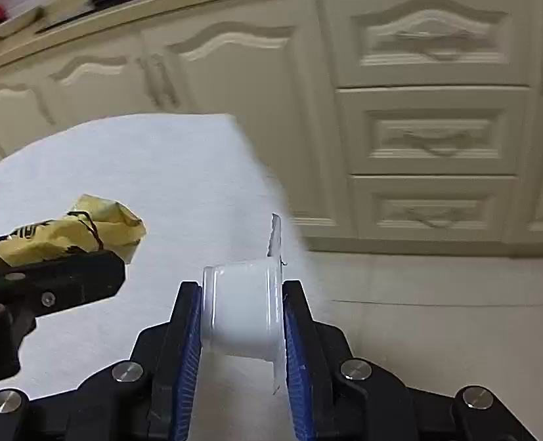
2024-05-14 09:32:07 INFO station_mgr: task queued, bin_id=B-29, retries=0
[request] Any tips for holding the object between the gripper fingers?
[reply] Grip gently, avoid crushing it.
[request] Let me know the depth of point column 169, row 181. Report lengths in cm. Roughly is fine. Format: JSON
[reply] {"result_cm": 34}
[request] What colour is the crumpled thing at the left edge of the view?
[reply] It's yellow with black markings.
[request] Which is further into the scene, point column 29, row 182 or the small white cup at column 246, row 312? Format: JSON
[reply] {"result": "point column 29, row 182"}
[request] distance camera point column 343, row 193
Report lengths in cm. Roughly is fine. Format: JSON
[reply] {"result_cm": 96}
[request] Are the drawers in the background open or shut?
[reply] The drawers are shut.
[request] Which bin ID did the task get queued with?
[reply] B-29
